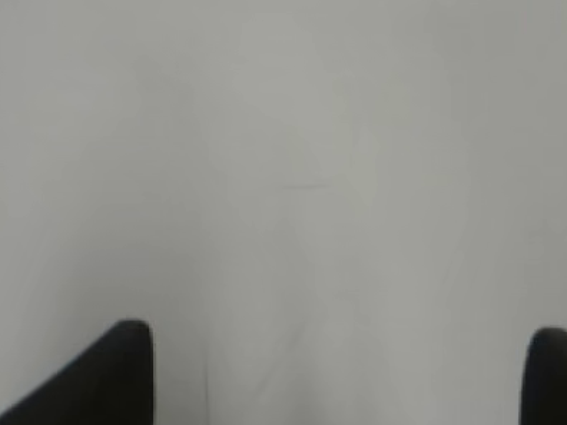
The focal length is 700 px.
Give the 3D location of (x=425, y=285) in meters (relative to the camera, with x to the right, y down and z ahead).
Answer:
(0.075, 0.038, 0.368)

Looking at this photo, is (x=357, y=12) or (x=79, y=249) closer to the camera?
(x=79, y=249)

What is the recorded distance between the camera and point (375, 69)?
0.453 m

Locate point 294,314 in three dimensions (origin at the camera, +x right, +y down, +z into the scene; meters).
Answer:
(0.006, 0.052, 0.363)

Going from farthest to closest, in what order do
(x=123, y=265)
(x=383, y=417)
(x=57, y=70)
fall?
(x=57, y=70)
(x=123, y=265)
(x=383, y=417)

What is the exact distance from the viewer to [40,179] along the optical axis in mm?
414

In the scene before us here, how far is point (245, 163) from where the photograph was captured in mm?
415

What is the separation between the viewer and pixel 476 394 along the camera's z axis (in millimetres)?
336

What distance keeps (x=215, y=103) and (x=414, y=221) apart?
0.146 meters

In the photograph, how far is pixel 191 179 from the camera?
0.410 metres

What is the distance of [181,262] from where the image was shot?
38.1cm

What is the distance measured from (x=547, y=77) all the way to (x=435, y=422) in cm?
23.9

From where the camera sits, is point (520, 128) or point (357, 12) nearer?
point (520, 128)

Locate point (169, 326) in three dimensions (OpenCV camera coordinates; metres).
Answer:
(-0.056, 0.057, 0.362)

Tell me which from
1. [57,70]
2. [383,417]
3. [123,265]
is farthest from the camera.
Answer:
[57,70]

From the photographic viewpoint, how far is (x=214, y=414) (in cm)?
33.8

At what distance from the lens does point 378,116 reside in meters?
0.431

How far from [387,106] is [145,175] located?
0.153 metres

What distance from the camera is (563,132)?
1.374 ft

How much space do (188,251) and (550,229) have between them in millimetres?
199

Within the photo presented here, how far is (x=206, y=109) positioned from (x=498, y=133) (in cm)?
18.1

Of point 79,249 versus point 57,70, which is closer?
point 79,249

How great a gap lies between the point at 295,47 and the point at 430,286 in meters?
0.192
